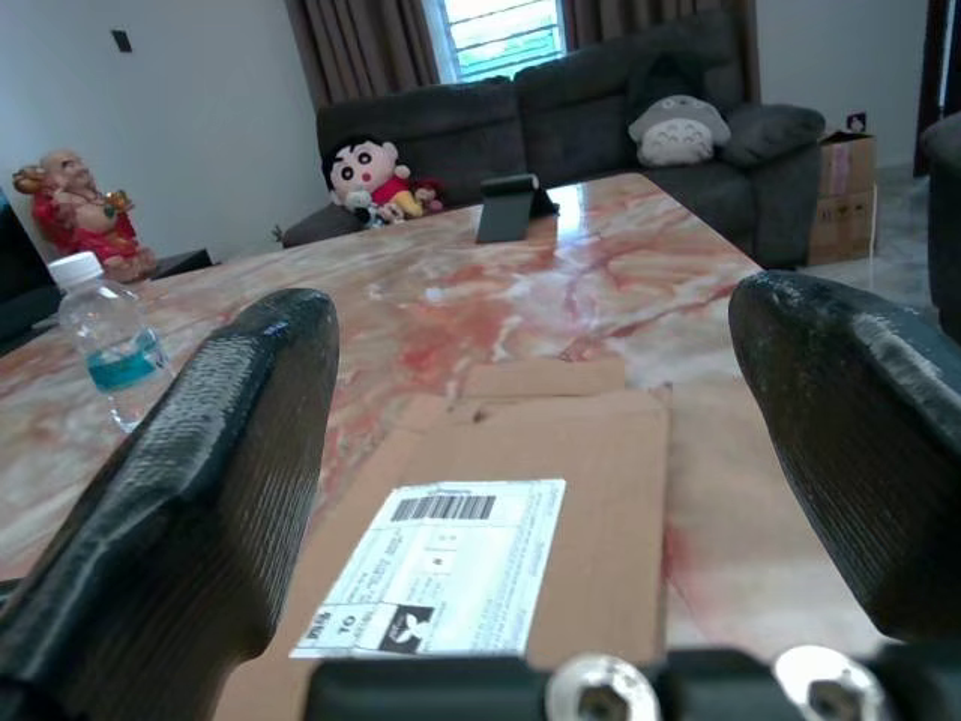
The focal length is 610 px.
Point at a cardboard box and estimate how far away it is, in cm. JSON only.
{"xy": [572, 427], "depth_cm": 33.5}
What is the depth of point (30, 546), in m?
0.36
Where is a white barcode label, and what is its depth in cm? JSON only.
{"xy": [431, 506], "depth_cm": 30.0}
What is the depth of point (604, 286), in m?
0.52
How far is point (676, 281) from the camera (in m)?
0.49
